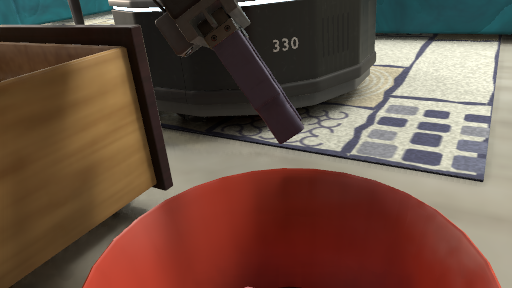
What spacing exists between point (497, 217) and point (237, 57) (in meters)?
0.37

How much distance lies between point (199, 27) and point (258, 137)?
1.383ft

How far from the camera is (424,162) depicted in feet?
1.94

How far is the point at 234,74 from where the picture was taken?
31.8 centimetres

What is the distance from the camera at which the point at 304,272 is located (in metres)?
0.39

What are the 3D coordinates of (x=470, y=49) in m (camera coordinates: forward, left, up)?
(1.155, -0.626, 0.276)

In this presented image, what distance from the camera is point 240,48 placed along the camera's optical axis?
1.029 ft

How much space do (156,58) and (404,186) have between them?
483 mm

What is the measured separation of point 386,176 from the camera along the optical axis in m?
0.57

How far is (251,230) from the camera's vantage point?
0.38 meters

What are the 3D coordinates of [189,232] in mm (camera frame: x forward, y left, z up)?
(354, 60, -79)

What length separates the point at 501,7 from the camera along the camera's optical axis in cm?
118.7

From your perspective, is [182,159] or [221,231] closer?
[221,231]

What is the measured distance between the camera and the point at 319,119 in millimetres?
776

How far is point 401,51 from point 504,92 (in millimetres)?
417

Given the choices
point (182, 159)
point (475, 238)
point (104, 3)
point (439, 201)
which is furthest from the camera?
point (104, 3)

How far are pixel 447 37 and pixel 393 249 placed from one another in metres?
1.21

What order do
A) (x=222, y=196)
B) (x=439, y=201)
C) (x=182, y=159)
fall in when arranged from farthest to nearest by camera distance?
(x=182, y=159)
(x=439, y=201)
(x=222, y=196)

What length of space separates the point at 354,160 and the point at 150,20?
1.404 ft

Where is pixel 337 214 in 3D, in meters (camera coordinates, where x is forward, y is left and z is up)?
(0.364, -0.075, -0.065)

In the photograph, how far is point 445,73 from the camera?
3.183ft

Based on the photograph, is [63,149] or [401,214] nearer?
[401,214]
